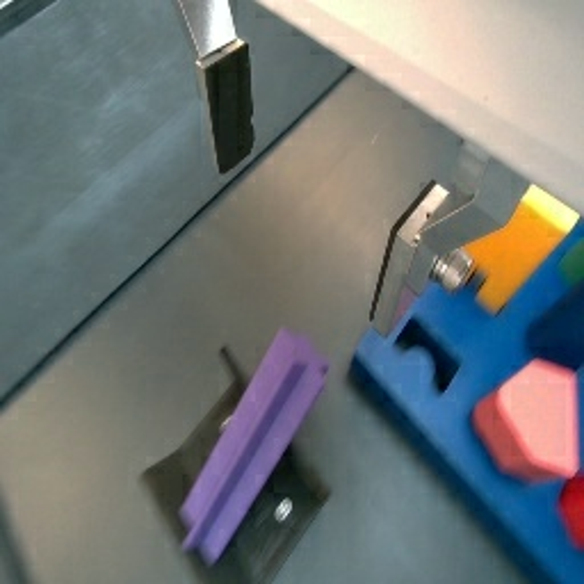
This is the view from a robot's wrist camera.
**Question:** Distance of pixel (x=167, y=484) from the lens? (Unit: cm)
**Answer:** about 30.3 cm

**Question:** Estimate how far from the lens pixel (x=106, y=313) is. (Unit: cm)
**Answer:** about 38.8 cm

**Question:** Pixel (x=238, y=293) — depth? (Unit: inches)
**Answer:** about 15.4 in

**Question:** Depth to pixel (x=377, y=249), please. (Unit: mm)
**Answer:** about 401 mm

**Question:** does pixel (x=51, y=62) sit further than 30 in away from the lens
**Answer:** nope

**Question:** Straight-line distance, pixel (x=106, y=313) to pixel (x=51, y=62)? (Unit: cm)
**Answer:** about 19.4 cm

